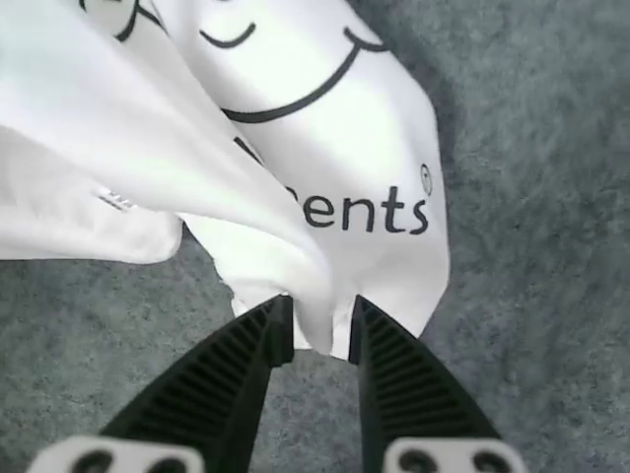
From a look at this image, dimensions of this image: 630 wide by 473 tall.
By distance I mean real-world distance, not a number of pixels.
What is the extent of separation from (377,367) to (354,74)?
10.1 cm

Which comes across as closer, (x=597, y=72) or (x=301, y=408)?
(x=597, y=72)

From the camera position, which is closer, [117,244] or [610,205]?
[117,244]

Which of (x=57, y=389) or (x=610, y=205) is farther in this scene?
(x=57, y=389)

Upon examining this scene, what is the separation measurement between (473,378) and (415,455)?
0.579ft

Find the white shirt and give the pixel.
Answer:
(326, 148)

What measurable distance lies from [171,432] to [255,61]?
0.395 ft

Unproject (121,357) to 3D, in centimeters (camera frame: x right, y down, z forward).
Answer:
(-9.6, 6.0, 22.4)

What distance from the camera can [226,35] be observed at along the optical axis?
153mm

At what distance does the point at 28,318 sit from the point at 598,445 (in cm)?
31.2

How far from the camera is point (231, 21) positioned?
0.496ft

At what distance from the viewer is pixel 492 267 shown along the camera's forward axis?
207 millimetres

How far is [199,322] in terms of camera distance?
0.713 ft

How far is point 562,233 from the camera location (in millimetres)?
201

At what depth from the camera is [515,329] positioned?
0.723 feet

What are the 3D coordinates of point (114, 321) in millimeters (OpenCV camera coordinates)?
(-96, 41, 216)

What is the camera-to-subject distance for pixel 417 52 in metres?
0.171

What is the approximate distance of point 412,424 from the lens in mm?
83
